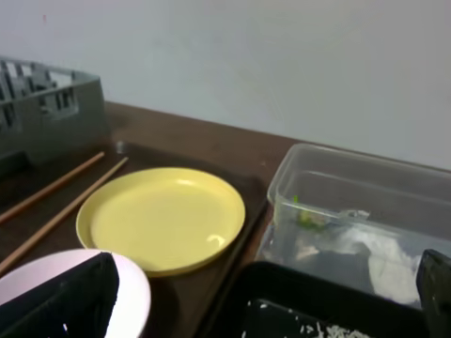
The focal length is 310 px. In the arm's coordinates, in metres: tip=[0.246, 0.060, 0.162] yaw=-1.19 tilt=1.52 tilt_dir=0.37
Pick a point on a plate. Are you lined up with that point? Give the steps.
Plate: pixel (163, 216)
Spot straight below the gripper: below the picture
Gap right in the picture: about -0.109 m
Gap up in the picture: about 0.232 m
Picture right, in the arm's axes = (cos(yaw), sin(yaw)) = (cos(-1.19), sin(-1.19)) = (0.372, -0.928)
Picture up, in the arm's axes = (-sin(yaw), cos(yaw)) = (0.928, 0.372)
Move = gap right * picture right + gap up * picture up = -0.109 * (0.372, -0.928) + 0.232 * (0.928, 0.372) = (0.175, 0.187) m
Target = tip + move = (0.246, 0.060) + (0.175, 0.187) = (0.421, 0.247) m
Length of the move = sqrt(0.175^2 + 0.187^2) = 0.256 m
Lined up (within 0.02 m)? 0.256 >= 0.02, so no
